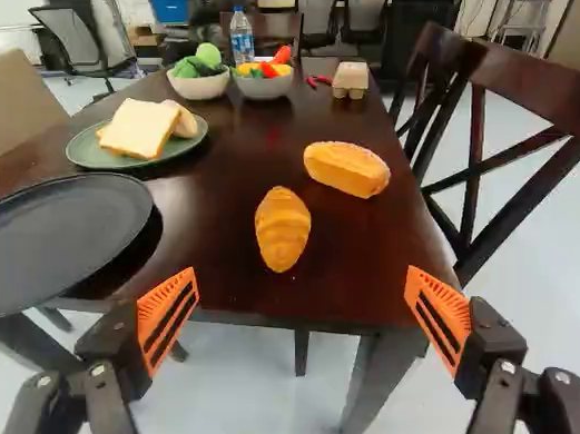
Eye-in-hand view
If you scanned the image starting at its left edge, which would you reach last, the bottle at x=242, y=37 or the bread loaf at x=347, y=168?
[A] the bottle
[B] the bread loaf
[B] the bread loaf
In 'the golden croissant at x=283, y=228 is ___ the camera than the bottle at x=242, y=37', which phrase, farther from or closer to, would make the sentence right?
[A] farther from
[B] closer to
[B] closer to
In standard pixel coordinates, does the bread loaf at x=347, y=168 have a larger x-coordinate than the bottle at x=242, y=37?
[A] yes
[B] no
[A] yes
